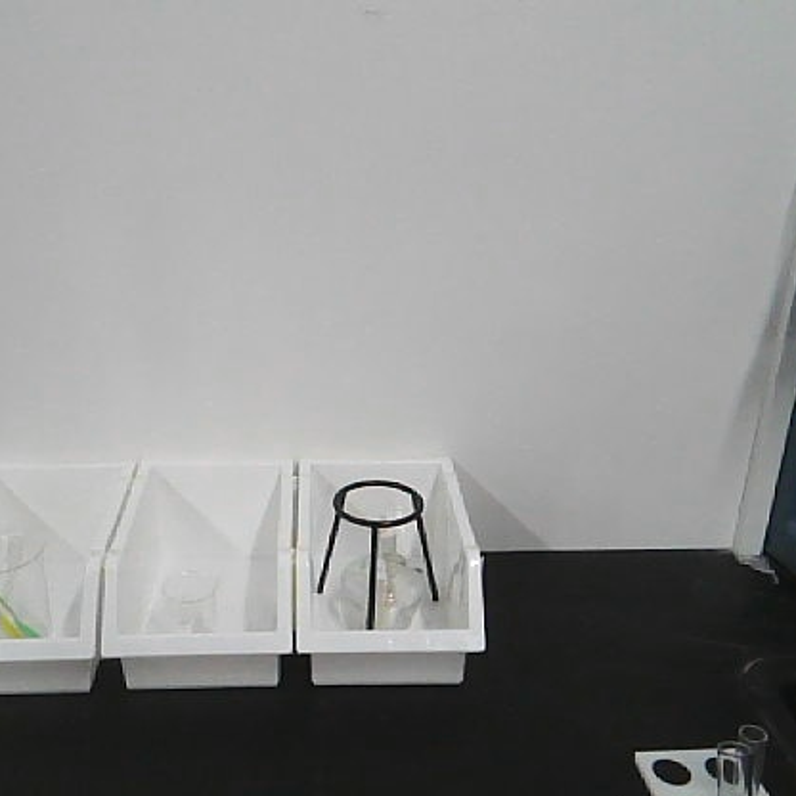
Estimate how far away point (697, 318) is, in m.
0.908
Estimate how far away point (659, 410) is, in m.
0.940
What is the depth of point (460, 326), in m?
0.896
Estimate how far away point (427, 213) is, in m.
0.854
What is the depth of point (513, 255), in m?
0.872
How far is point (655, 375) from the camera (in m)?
0.927
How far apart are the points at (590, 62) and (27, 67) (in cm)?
48.0
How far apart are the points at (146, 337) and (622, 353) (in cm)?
45.7
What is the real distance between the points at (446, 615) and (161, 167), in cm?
48.5
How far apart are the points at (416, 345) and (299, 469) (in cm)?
17.0
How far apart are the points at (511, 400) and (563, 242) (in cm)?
15.9
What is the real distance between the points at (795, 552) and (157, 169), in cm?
71.4
